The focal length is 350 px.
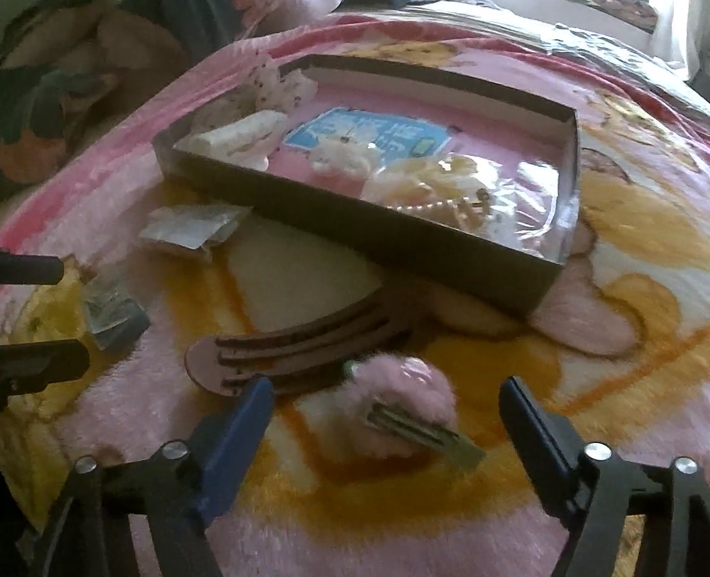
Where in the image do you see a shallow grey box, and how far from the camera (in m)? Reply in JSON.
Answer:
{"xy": [367, 228], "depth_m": 0.167}

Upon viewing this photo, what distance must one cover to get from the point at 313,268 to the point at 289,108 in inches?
6.35

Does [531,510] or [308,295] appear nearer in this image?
[531,510]

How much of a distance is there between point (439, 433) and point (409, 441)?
1.1cm

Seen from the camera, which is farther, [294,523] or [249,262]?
[249,262]

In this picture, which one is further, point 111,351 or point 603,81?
point 603,81

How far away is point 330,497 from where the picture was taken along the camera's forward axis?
4.18 inches

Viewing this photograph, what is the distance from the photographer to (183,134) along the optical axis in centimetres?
25.5

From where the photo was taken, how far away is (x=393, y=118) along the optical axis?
0.912ft

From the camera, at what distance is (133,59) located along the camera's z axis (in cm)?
40.5

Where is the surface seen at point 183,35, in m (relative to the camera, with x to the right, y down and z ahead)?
(-0.282, -0.394, 0.382)

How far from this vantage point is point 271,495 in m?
0.106

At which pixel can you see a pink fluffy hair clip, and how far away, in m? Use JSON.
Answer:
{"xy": [401, 404], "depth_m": 0.102}

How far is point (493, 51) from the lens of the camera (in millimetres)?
470

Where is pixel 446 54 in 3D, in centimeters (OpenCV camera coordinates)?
(13.6, -37.6, 44.4)

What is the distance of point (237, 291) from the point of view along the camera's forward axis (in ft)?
0.561

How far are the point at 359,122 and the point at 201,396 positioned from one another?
248mm

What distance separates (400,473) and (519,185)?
0.201 meters

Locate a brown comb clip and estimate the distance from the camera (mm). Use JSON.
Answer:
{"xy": [283, 351], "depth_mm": 141}

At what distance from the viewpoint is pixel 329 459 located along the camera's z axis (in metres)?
0.116
